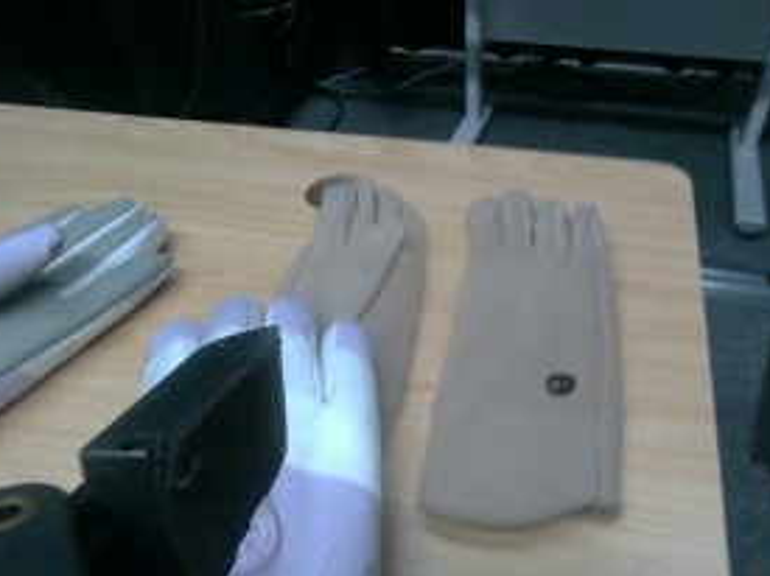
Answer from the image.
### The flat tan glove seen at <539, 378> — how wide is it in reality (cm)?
8.5 centimeters.

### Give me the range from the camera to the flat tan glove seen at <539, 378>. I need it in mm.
301 millimeters.

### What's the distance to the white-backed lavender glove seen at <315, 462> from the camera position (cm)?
23.7 centimeters.

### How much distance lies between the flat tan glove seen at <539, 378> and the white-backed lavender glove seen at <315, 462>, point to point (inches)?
4.7 inches.

